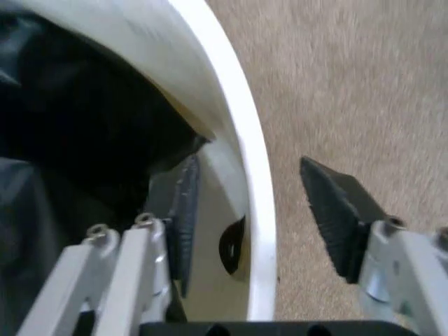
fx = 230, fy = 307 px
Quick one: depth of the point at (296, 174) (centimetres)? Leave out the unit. 35.3
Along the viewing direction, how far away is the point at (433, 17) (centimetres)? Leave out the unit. 33.2
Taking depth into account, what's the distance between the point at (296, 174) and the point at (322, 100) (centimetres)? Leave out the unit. 9.6
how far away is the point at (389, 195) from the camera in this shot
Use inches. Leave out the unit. 12.7
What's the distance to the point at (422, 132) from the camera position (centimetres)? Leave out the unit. 32.1
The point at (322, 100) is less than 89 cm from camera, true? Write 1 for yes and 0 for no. 1
